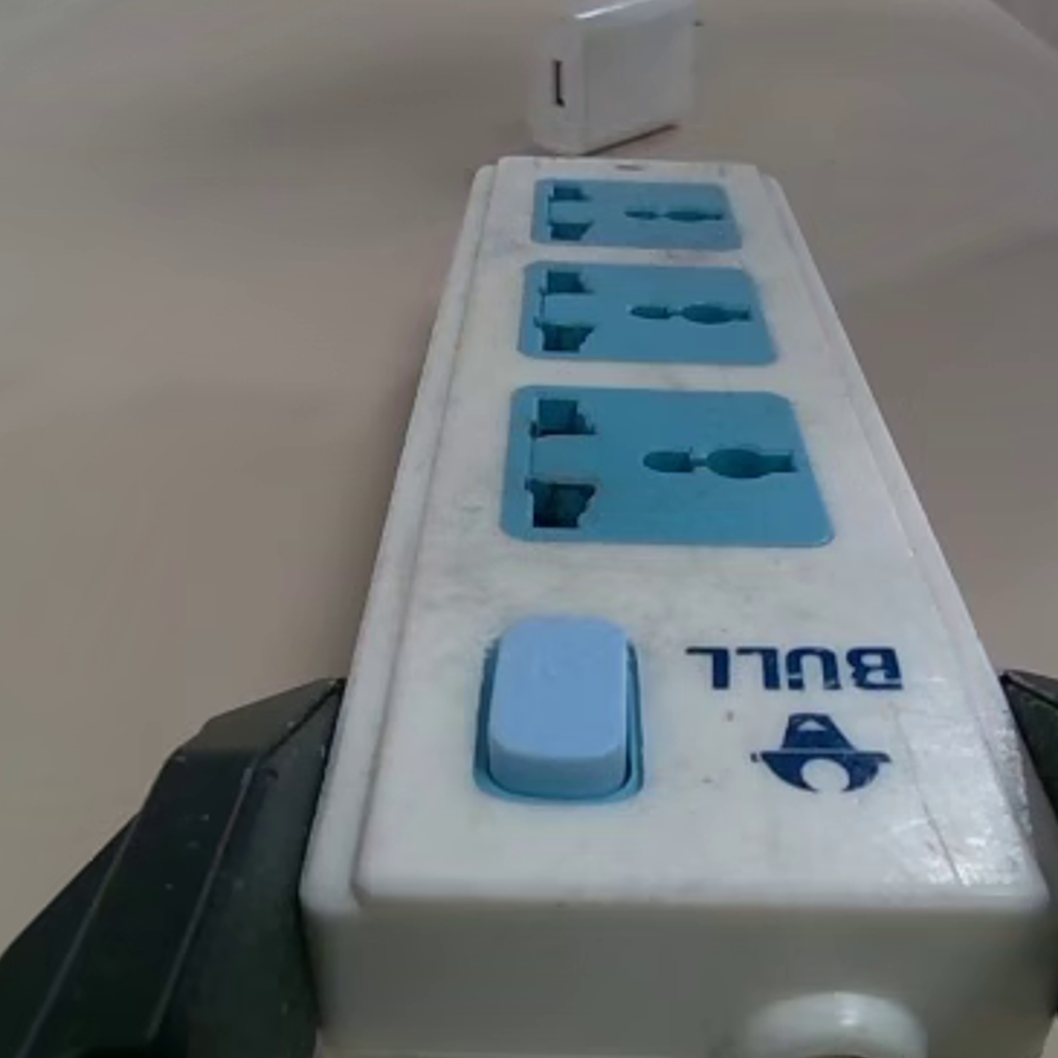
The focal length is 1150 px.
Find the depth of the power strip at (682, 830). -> approx. 8.3 cm
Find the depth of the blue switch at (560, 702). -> approx. 8.8 cm
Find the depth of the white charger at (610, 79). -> approx. 28.7 cm
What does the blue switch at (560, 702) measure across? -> approx. 1.2 cm
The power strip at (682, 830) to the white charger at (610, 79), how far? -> approx. 25.5 cm
